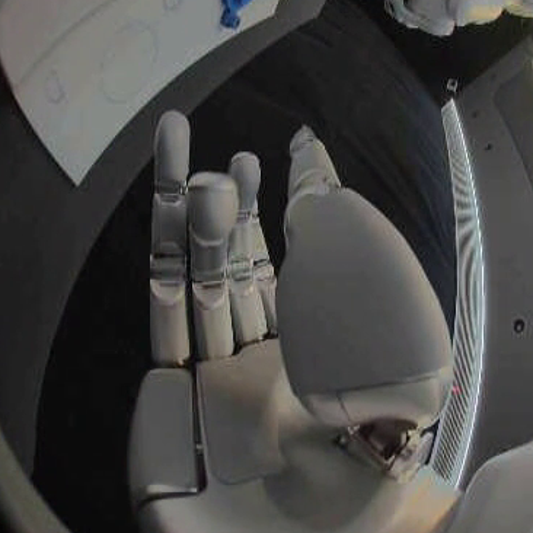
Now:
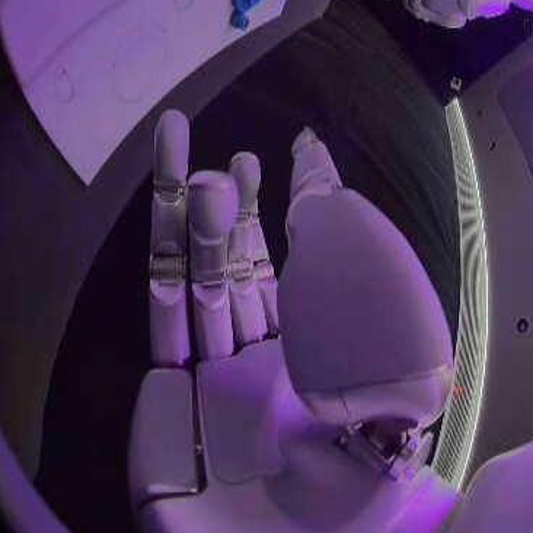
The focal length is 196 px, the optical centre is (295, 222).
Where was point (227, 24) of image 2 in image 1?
[218, 23]
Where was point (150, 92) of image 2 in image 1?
[140, 92]
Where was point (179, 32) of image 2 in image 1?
[168, 32]
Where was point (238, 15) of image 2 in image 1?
[228, 14]
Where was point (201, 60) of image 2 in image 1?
[192, 60]
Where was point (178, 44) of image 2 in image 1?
[167, 44]
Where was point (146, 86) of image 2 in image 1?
[135, 86]
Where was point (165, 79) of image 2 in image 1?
[154, 79]
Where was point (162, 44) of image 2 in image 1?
[151, 44]
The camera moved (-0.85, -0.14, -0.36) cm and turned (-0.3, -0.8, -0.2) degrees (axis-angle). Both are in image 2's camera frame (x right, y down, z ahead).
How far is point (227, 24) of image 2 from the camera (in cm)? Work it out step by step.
In image 1: (218, 23)
Lens distortion: too large to triangulate
Depth by eye ≈ 19.5 cm
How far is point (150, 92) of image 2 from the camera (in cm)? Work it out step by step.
In image 1: (140, 92)
Lens distortion: too large to triangulate
Depth by eye ≈ 15.1 cm
